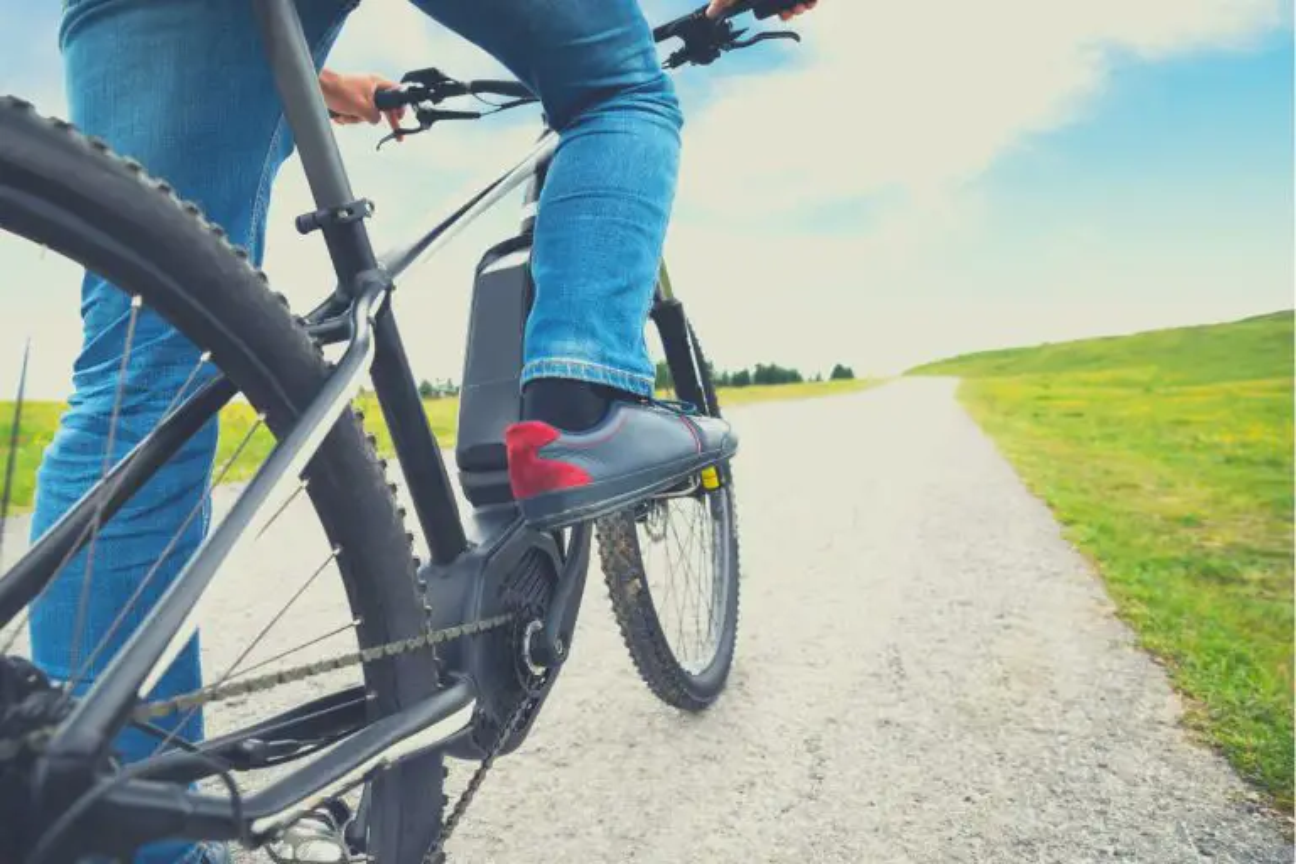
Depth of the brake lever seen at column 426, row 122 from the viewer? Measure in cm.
176.7 centimeters

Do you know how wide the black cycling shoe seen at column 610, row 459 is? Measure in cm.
10.2 centimeters

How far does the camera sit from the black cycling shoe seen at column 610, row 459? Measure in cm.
133.9 centimeters

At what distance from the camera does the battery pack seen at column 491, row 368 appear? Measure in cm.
153.1 centimeters

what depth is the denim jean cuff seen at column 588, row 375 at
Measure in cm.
133.9 centimeters

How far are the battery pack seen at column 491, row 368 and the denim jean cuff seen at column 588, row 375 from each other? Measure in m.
0.229 meters

